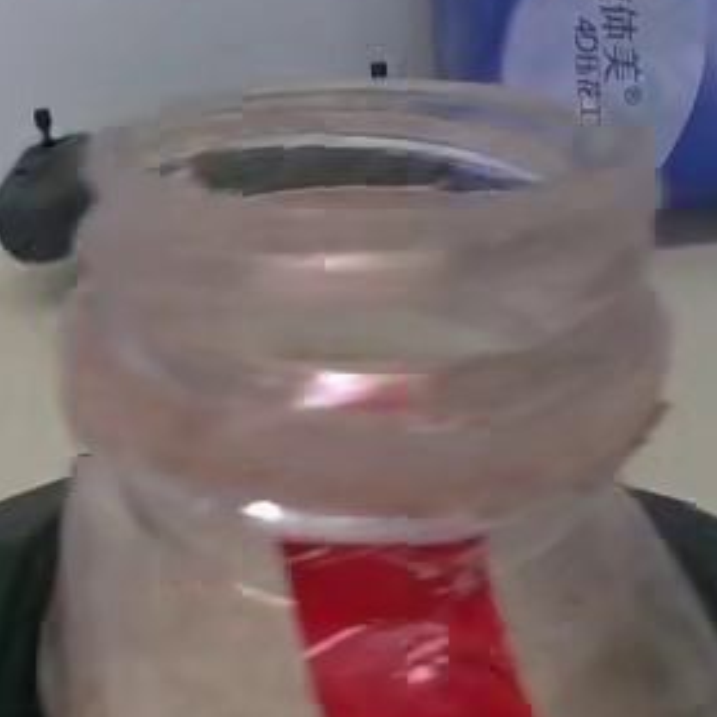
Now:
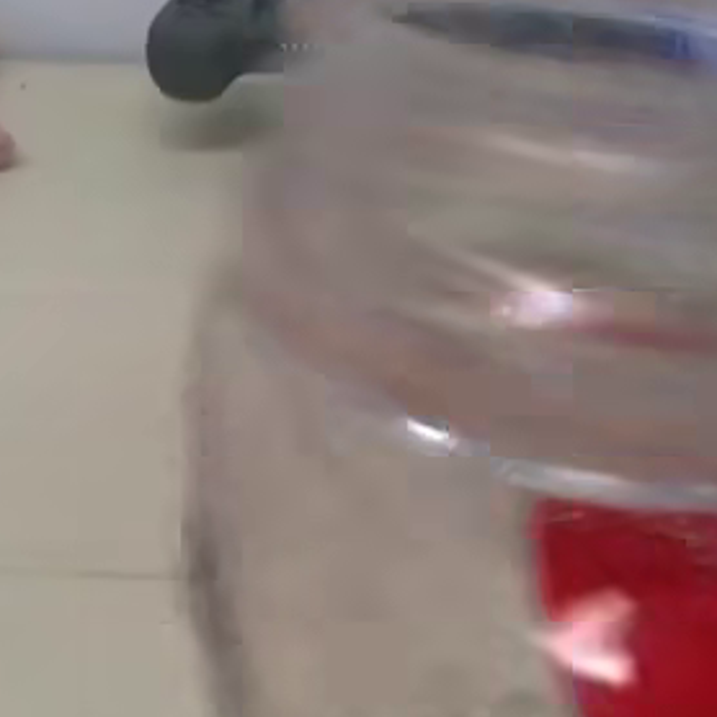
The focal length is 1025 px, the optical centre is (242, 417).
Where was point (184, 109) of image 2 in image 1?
[39, 271]
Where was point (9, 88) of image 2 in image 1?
out of view
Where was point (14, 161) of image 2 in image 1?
out of view
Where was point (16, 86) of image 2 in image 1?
out of view
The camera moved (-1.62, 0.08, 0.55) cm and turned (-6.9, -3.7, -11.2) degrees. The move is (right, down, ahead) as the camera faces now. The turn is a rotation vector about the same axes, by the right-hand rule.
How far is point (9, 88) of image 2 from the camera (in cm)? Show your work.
Match in image 1: out of view, so can't triangulate
Estimated depth: about 50.7 cm
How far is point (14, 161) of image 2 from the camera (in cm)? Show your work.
Match in image 1: out of view, so can't triangulate
Estimated depth: about 43.6 cm
